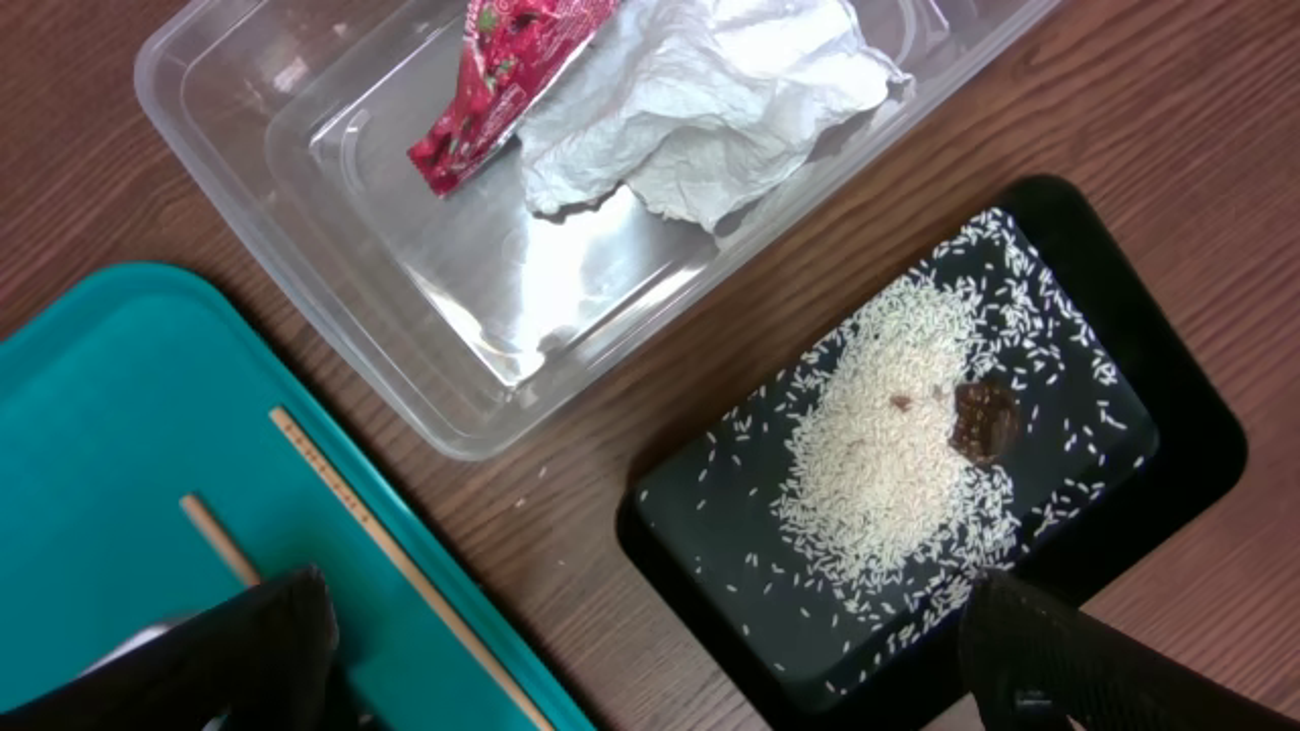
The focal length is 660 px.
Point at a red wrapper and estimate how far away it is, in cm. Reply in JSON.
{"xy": [525, 33], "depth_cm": 28.5}
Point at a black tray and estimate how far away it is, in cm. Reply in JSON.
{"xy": [1185, 437], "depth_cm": 34.4}
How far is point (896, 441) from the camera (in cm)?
34.6
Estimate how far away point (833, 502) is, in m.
0.348
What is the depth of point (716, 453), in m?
0.344
